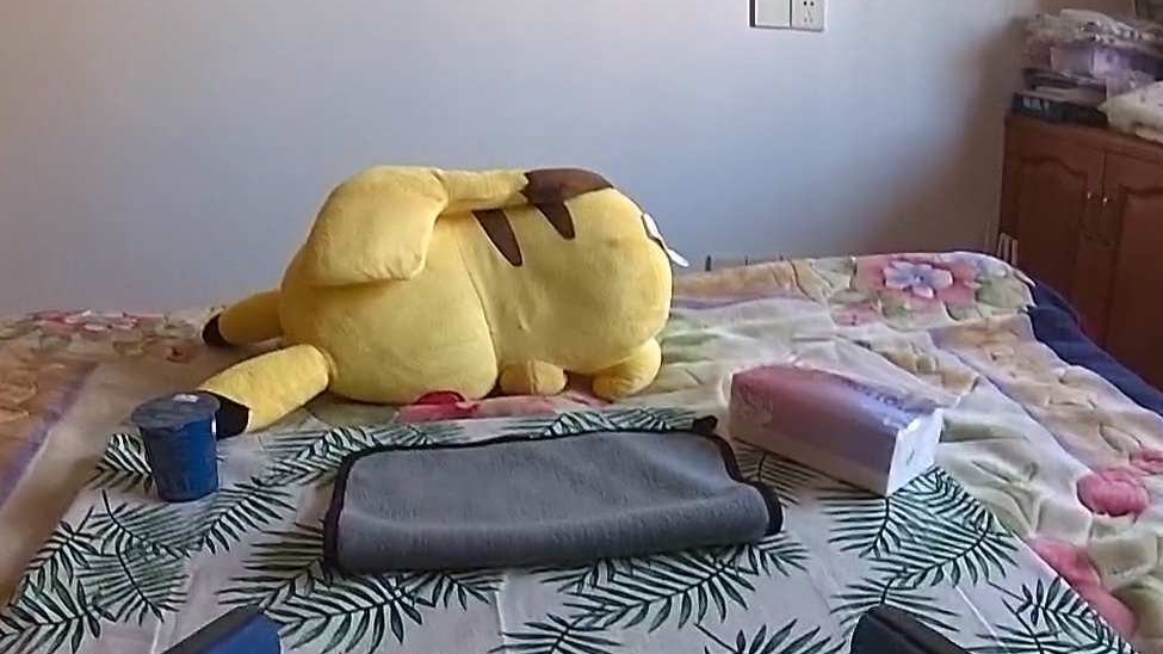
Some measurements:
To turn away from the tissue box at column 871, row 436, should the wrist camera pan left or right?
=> Left.
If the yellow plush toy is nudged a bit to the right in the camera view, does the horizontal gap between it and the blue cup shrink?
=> No.
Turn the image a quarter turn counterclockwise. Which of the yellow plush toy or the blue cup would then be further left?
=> The yellow plush toy.
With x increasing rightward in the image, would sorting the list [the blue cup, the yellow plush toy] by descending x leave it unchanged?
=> No.
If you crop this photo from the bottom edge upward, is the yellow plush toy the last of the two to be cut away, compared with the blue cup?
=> Yes.
